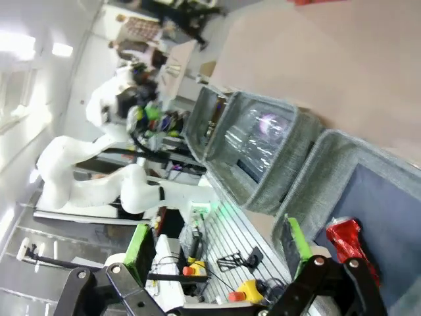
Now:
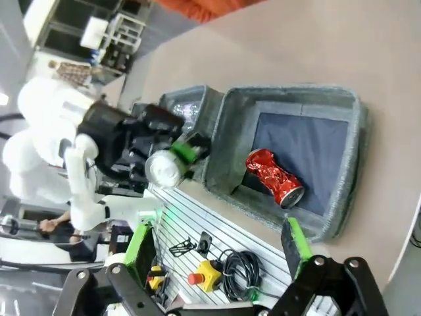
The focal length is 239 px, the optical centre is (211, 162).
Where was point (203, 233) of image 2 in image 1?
[255, 248]
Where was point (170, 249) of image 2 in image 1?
[218, 259]
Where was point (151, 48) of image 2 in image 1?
[228, 10]
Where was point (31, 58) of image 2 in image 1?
[99, 10]
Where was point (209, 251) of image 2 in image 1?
[257, 269]
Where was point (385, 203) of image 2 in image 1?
out of view
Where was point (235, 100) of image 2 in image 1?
[331, 143]
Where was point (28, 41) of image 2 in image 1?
out of view
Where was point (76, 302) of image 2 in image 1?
on the gripper
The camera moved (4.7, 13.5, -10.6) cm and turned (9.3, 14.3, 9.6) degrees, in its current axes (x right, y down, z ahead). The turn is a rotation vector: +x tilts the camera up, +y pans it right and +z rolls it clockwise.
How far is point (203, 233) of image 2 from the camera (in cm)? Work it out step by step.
Same point in image 1: (255, 248)
Lens distortion: too large to triangulate
Estimated depth ~ 80.9 cm
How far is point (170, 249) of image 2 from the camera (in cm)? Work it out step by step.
Same point in image 1: (218, 259)
Lens distortion: too large to triangulate
Estimated depth ~ 74.9 cm
